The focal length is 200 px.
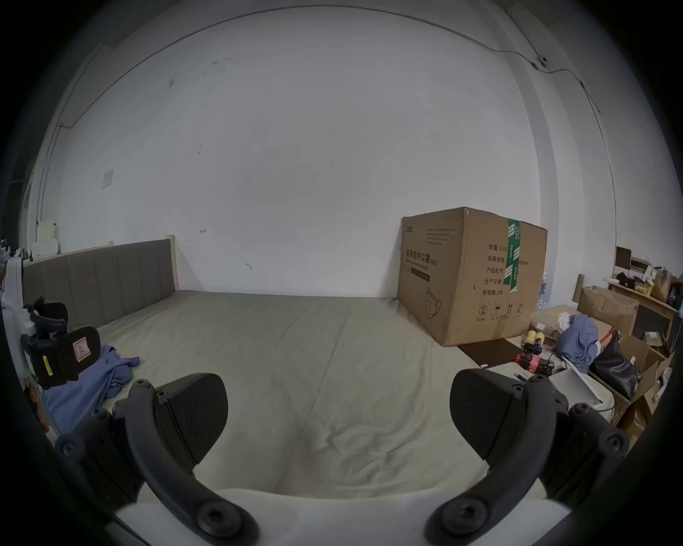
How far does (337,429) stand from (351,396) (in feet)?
0.341

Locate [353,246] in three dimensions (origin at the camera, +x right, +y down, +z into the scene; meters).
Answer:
(0.067, -0.154, 1.161)

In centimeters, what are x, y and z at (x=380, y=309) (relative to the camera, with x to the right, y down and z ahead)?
(19.6, 18.0, 100.4)

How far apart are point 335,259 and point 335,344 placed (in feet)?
1.978

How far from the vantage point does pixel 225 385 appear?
0.400 metres

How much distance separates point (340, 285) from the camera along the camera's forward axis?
47.26 inches

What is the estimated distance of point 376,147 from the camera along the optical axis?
104.1 centimetres

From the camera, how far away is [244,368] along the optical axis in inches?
18.91

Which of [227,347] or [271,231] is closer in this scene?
[227,347]

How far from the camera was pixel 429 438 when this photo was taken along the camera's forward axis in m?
0.288

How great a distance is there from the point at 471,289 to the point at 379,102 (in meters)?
1.221

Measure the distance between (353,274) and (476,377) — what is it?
3.701ft

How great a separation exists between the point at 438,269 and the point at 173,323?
111.9 cm

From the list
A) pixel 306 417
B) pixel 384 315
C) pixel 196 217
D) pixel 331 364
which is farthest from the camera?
pixel 196 217

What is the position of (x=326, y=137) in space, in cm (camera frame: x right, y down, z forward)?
(-9.1, -79.8, 101.6)

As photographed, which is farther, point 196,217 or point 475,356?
point 196,217

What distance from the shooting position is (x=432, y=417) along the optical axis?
0.343 m

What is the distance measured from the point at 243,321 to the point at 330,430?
0.601 m

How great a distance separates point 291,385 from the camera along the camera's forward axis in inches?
17.56

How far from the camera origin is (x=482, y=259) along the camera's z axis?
0.583 meters

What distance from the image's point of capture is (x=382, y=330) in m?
0.775

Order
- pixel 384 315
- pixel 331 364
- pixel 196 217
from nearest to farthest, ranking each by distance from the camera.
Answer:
pixel 331 364 → pixel 384 315 → pixel 196 217

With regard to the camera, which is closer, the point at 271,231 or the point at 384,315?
the point at 384,315
